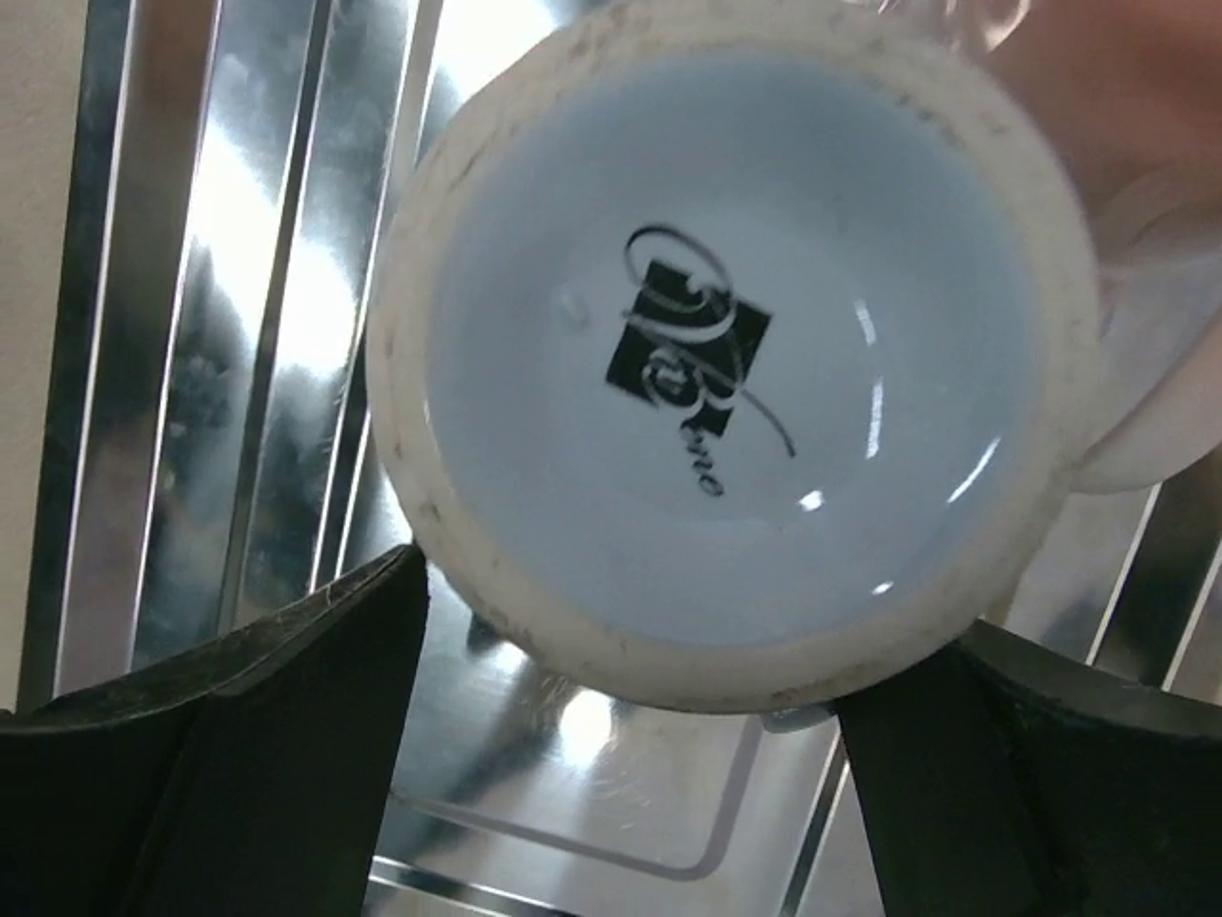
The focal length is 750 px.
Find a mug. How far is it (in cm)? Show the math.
Location: (739, 354)
Endpoints: (442, 566), (1034, 127)
Size in the image = √((1034 - 442)² + (566 - 127)²) = 737 px
Real size ≈ 6.7 cm
Distance from the camera = focal length × real size / size in the image = 750 × 6.7 / 737 = 6.8 cm
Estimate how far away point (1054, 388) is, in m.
0.07
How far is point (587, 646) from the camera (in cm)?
7.2
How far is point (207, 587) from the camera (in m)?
0.18
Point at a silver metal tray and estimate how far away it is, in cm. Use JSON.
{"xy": [252, 132], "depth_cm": 16.0}
